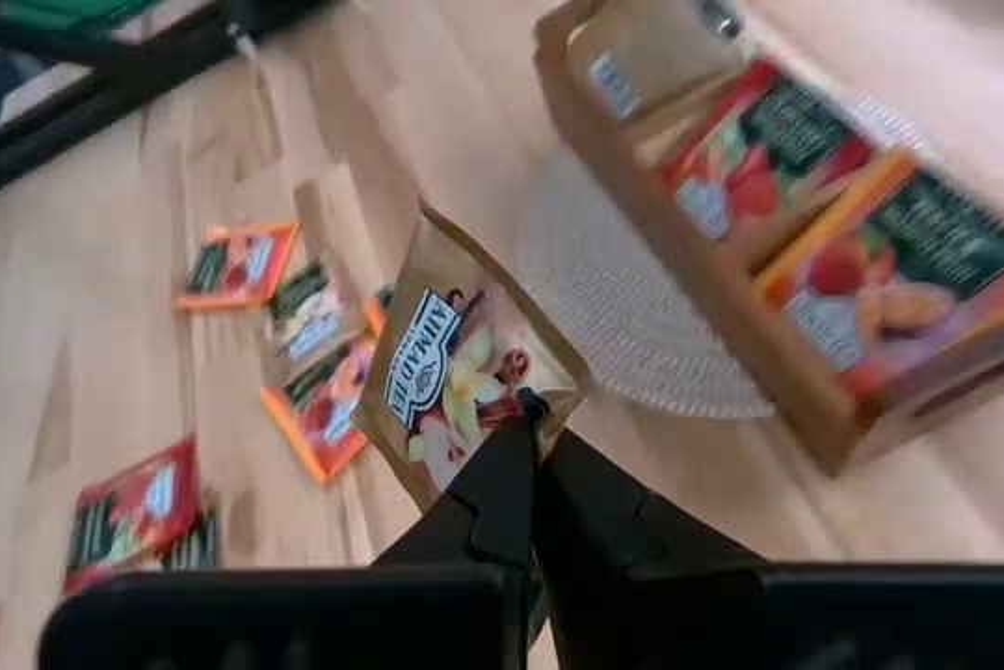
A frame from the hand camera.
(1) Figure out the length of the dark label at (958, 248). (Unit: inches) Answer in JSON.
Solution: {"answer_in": 1.6}
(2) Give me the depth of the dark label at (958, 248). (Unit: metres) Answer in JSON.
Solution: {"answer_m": 0.185}
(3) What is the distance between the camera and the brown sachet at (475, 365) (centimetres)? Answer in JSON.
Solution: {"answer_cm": 12.5}
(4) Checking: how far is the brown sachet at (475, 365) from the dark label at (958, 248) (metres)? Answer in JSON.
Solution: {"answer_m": 0.165}
